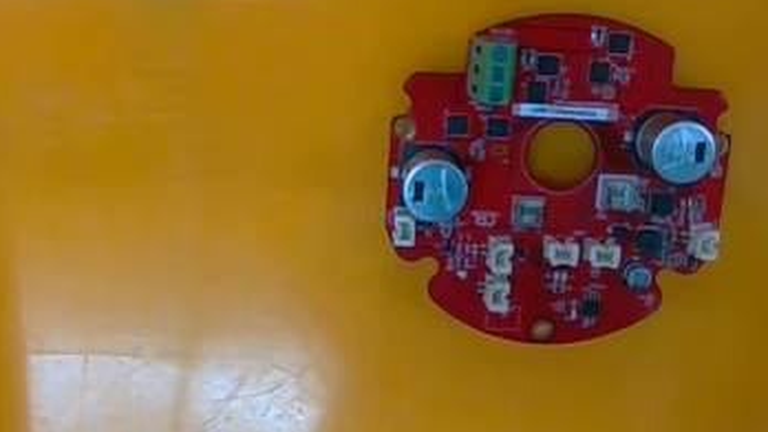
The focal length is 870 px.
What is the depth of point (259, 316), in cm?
25.7
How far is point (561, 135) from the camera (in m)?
0.23
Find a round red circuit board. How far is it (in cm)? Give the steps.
Pixel: (471, 175)
Opposite edges: (389, 163), (723, 194)
Apparent size = √((723 - 389)² + (194 - 163)²) = 335 px
Real size ≈ 9.0 cm
Depth = focal length · real size / apparent size = 870 · 9.0 / 335 = 23.4 cm
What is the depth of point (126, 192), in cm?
24.0
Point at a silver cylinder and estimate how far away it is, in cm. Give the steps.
Pixel: (669, 146)
Opposite edges: (643, 125), (709, 169)
Apparent size = √((709 - 643)² + (169 - 125)²) = 79 px
Real size ≈ 1.9 cm
Depth = focal length · real size / apparent size = 870 · 1.9 / 79 = 20.9 cm
